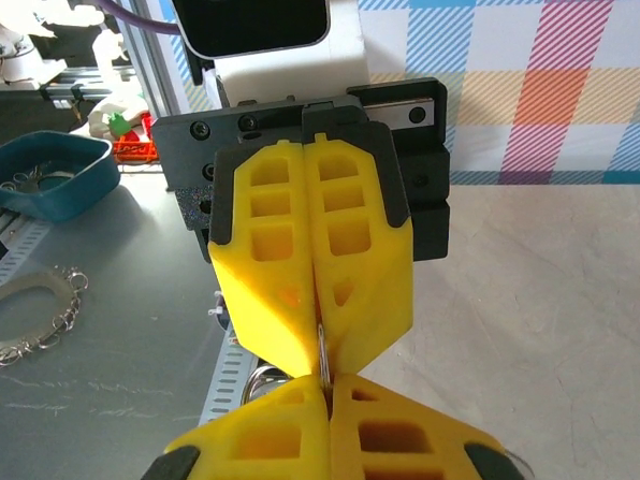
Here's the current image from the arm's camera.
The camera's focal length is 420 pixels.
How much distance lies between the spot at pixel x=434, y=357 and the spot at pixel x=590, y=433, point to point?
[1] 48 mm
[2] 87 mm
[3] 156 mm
[3] 156 mm
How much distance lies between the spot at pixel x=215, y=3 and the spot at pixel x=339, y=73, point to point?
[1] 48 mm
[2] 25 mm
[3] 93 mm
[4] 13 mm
[1] 48 mm
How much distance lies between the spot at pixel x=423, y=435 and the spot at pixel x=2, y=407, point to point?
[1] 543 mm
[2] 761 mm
[1] 543 mm
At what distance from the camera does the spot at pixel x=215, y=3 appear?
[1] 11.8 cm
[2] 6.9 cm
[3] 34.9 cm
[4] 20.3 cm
[1] 11.8 cm
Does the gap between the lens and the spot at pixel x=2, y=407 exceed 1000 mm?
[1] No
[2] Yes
[1] No
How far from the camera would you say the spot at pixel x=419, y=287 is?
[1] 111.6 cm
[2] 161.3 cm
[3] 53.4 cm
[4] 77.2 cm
[3] 53.4 cm
